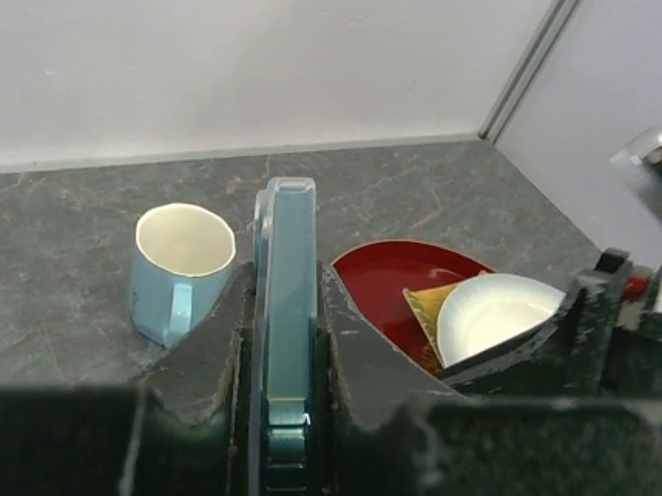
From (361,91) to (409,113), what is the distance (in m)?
0.117

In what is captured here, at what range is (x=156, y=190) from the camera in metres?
0.683

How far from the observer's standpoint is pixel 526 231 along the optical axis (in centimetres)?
86.6

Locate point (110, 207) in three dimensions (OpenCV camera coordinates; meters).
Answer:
(-0.240, -0.043, 0.642)

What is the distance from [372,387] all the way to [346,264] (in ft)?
1.965

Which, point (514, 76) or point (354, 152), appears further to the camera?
point (514, 76)

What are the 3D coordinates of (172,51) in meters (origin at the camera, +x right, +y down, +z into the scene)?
(-0.180, -0.222, 0.661)

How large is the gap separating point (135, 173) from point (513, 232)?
1.673 ft

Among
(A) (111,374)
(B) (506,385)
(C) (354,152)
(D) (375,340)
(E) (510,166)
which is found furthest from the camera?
(E) (510,166)

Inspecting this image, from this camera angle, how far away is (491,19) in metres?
0.880

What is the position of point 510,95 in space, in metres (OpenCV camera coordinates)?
(0.298, -0.255, 1.009)

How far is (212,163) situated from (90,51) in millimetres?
200

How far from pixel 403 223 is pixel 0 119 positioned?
48.9cm

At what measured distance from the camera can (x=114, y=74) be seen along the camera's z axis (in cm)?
64.6

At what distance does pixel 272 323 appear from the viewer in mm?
105

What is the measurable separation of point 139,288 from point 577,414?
49.0 centimetres

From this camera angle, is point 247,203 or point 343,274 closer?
point 343,274

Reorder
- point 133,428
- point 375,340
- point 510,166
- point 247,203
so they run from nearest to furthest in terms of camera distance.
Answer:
point 133,428 < point 375,340 < point 247,203 < point 510,166

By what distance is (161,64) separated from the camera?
66.5cm

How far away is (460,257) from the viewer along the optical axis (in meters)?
0.730

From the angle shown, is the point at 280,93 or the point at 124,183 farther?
the point at 280,93

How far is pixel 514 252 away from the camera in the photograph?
819 mm

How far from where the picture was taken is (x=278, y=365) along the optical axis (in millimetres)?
101
